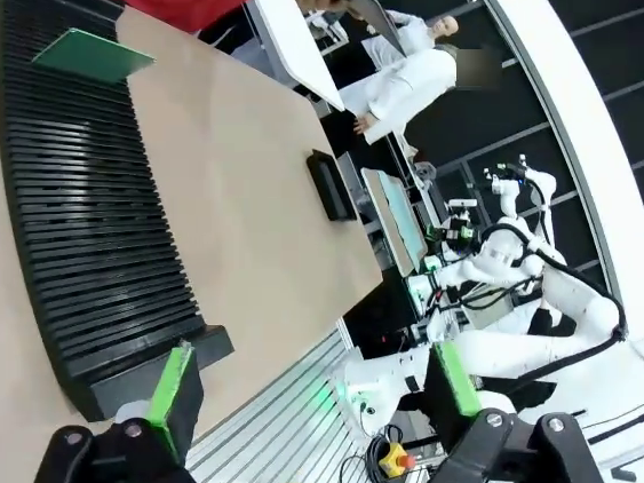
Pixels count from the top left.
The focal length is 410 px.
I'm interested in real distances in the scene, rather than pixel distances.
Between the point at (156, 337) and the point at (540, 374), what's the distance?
~857 mm
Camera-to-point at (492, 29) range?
~4316 mm
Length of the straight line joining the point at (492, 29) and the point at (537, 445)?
~5381 mm
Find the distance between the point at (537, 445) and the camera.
~90 mm
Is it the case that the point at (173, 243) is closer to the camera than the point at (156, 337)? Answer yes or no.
no
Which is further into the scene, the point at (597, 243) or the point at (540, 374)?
the point at (597, 243)
